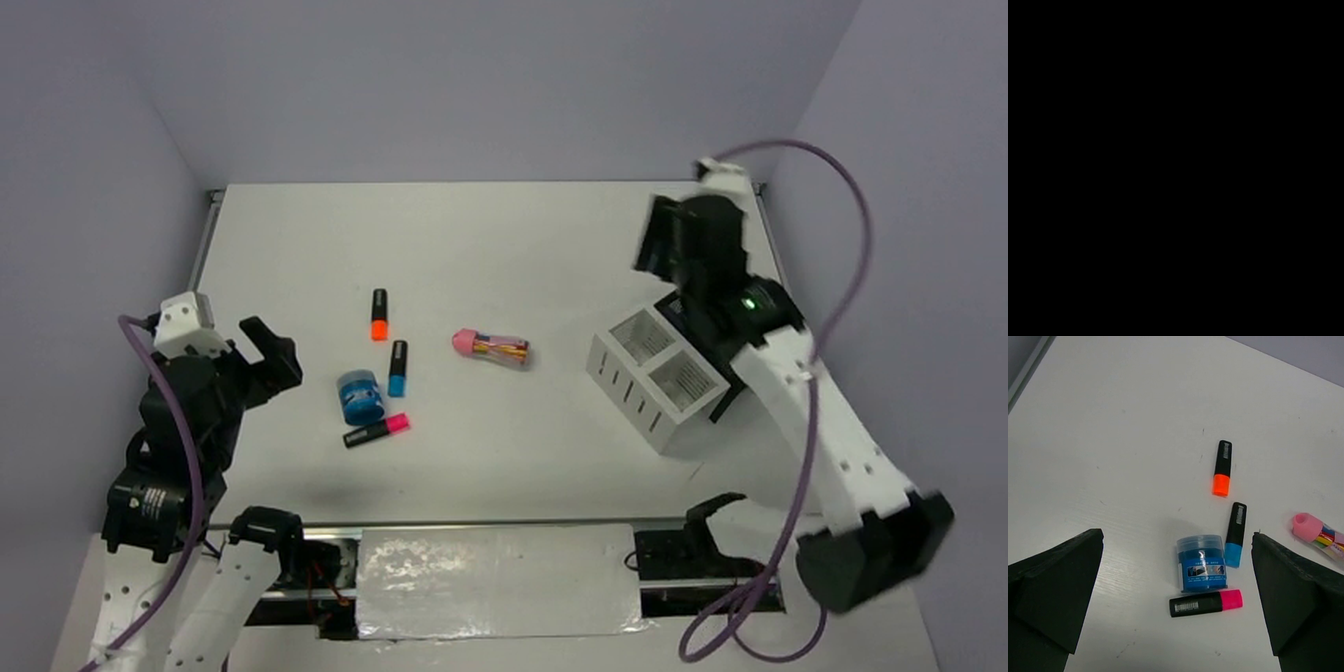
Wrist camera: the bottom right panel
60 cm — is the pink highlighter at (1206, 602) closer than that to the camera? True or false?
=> true
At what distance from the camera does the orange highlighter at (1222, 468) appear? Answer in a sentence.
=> The orange highlighter at (1222, 468) sits about 45.7 cm away.
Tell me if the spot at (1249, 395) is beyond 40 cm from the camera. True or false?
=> true
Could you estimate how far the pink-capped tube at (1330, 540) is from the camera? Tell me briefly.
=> About 43.0 cm from the camera.
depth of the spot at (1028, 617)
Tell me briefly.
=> Close to 8.3 cm.
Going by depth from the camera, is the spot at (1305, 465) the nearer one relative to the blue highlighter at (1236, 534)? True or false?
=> false
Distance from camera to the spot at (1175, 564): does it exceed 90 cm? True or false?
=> false
